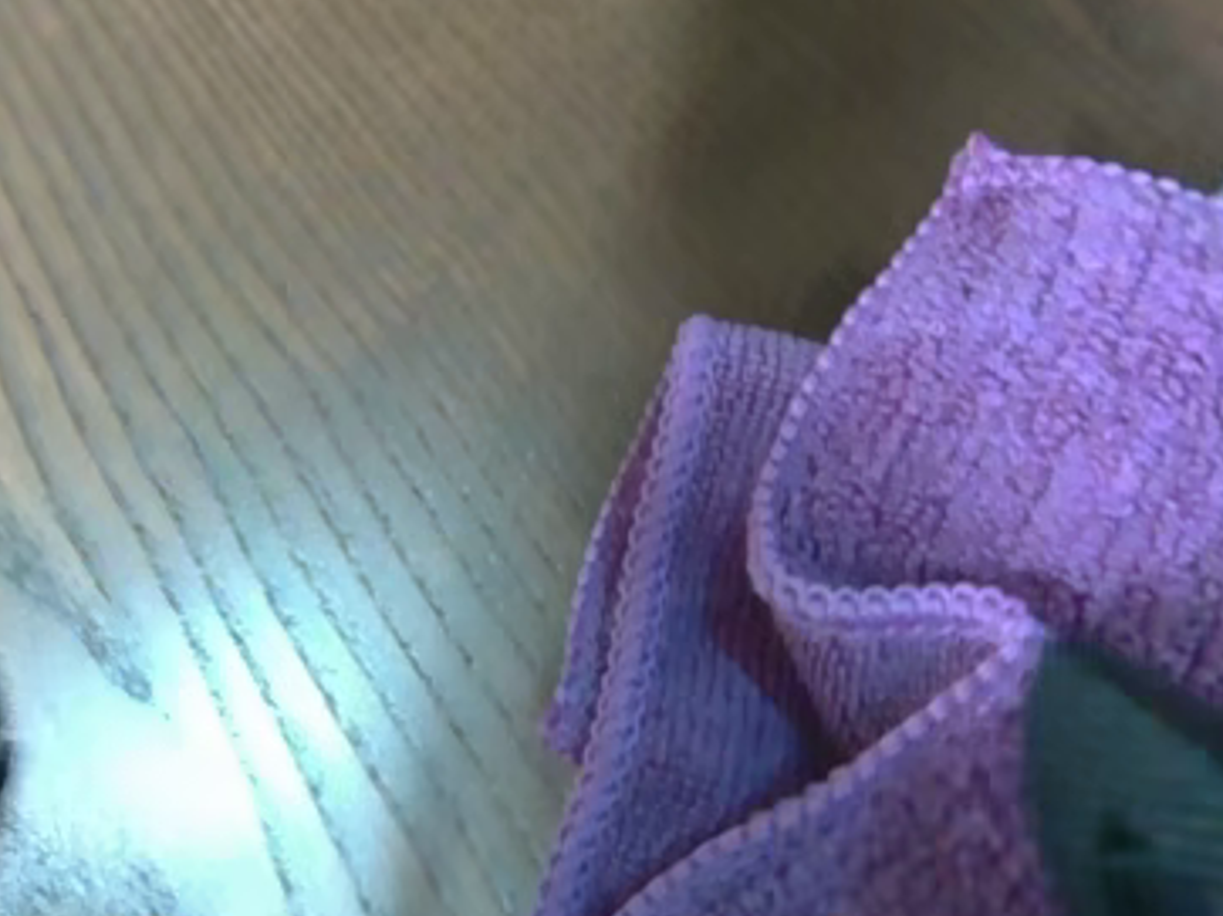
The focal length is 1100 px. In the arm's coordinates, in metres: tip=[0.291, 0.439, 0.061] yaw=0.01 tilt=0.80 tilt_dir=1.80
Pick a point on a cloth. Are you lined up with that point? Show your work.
Cloth: at (1174, 427)
Going straight down, the gripper lands at: (593, 730)
Offset right in the image ≈ 0.065 m
Offset up in the image ≈ 0.028 m
Image right, in the arm's axes = (cos(yaw), sin(yaw)) = (cos(0.01), sin(0.01)) = (1.000, 0.010)
Image up, in the arm's axes = (-sin(yaw), cos(yaw)) = (-0.010, 1.000)
Move = offset right × image right + offset up × image up = 0.065 × (1.000, 0.010) + 0.028 × (-0.010, 1.000) = (0.065, 0.029) m
New position = tip + move = (0.291, 0.439) + (0.065, 0.029) = (0.356, 0.468) m
Distance to move = √(0.065² + 0.029²) = 0.071 m
Lined up (within 0.02 m)? 0.071 ≥ 0.02, so no
